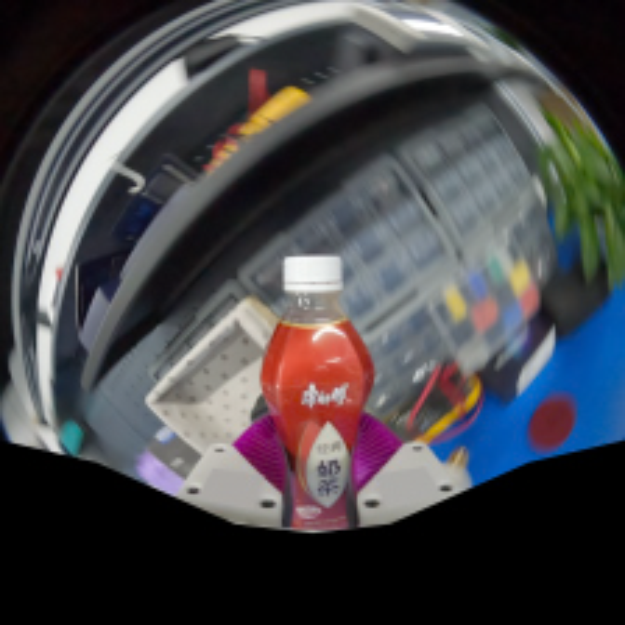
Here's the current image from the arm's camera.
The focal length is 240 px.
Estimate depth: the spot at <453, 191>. 0.291 meters
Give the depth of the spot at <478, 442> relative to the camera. 0.257 meters
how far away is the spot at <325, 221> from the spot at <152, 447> 0.540 meters
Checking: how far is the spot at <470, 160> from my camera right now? 0.269 meters
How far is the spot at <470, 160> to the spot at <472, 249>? 0.153 meters
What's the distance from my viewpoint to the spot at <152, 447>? 0.360 meters
